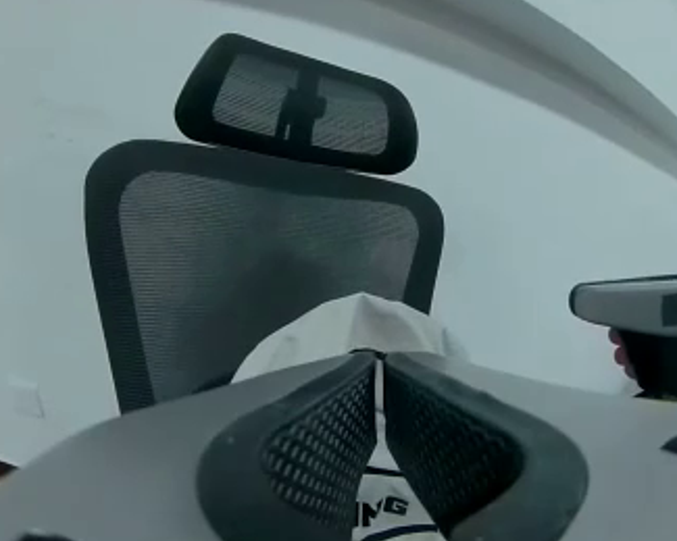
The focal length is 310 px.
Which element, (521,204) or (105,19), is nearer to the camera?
(105,19)

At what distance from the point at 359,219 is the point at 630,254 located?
1159 millimetres

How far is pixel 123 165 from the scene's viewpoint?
307 millimetres

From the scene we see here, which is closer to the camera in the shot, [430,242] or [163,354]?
[163,354]

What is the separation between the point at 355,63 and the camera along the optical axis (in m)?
0.531

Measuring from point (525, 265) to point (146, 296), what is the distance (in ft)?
2.710

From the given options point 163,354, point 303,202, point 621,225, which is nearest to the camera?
point 163,354

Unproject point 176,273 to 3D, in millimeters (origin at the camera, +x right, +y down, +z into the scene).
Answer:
(-189, 9, 354)

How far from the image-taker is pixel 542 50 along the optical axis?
1.889 feet

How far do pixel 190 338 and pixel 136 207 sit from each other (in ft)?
0.528

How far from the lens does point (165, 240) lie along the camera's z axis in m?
0.347

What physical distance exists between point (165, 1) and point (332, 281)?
0.589 m

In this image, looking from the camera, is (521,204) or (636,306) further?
(521,204)

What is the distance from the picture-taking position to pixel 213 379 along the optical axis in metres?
0.369

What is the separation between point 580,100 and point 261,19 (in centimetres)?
90.8

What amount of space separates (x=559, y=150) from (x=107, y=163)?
3.233 ft

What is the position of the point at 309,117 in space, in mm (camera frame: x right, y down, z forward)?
(-46, -219, 417)

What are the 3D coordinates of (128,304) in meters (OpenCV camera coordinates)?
(-0.230, 0.045, 0.323)

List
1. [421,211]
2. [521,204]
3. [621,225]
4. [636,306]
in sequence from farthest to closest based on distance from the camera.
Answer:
[621,225] → [521,204] → [421,211] → [636,306]

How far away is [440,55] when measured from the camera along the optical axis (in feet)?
1.841

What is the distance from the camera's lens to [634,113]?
725mm

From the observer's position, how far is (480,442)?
75mm

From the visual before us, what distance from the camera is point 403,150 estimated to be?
0.467 m
